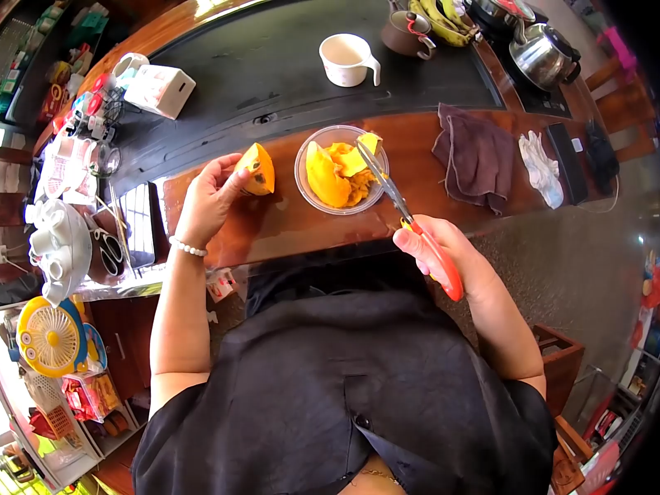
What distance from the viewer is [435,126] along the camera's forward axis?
13.46 inches

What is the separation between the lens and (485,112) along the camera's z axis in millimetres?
337

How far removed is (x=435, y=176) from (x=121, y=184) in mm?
610

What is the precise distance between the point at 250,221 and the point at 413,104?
1.140ft

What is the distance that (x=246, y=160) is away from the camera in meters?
0.32

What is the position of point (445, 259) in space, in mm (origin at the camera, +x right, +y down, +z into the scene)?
(112, 11, 229)

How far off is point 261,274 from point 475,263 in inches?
16.70

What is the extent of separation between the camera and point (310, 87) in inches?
14.81

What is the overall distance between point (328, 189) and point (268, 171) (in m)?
0.09

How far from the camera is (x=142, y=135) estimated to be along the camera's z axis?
401 mm

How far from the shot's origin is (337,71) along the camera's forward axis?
1.024ft

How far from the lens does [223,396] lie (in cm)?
19.2

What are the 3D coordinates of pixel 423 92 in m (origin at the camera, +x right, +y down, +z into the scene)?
(0.172, -0.268, 0.363)

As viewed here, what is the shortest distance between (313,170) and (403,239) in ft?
0.48

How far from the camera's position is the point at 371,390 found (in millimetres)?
185

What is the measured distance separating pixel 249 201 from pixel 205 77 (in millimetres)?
289

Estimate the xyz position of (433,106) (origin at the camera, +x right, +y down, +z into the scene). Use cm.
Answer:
(18.0, -23.3, 35.3)

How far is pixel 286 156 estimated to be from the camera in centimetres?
36.1
